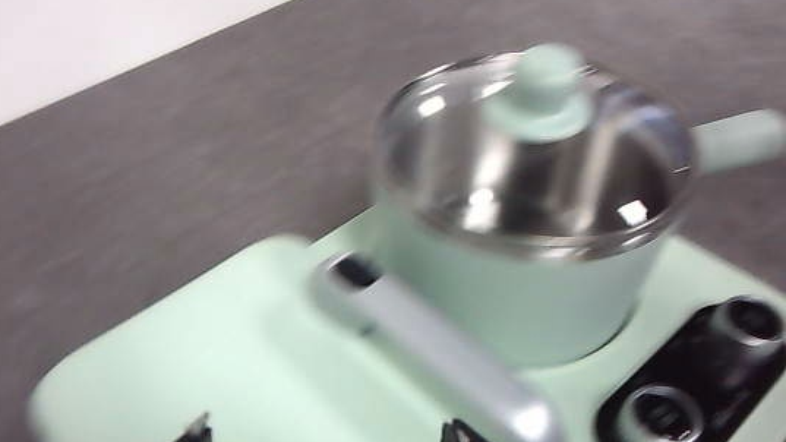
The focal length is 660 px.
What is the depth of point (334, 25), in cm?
74.1
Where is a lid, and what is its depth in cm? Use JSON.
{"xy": [527, 152], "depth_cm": 32.5}
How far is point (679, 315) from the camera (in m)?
0.377
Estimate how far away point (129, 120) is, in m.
0.632
